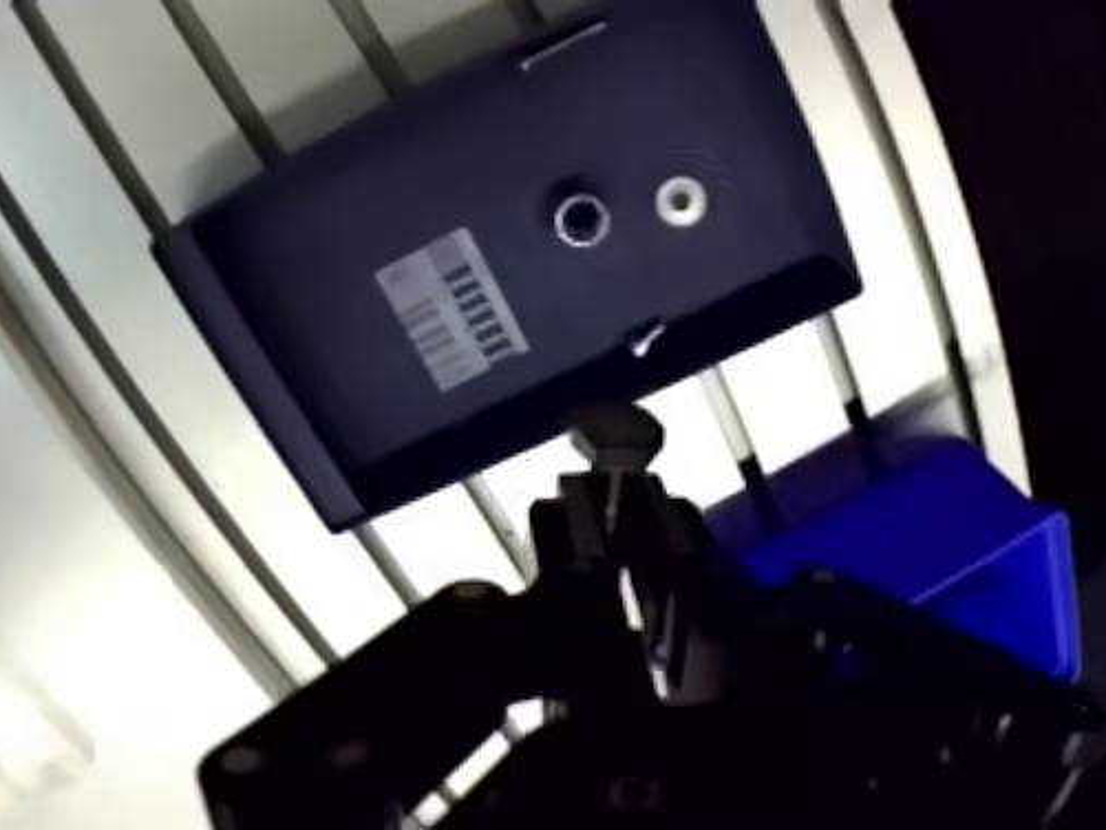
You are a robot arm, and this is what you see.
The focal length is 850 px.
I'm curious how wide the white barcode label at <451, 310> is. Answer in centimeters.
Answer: Around 3.7 centimeters across.
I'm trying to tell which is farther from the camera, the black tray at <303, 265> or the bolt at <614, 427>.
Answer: My answer is the black tray.
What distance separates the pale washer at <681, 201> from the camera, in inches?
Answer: Roughly 10.9 inches from the viewpoint.
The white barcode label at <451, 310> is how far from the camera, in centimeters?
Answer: 29.5 centimeters, roughly.
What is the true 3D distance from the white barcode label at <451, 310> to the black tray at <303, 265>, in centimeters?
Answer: ~5.4 centimeters
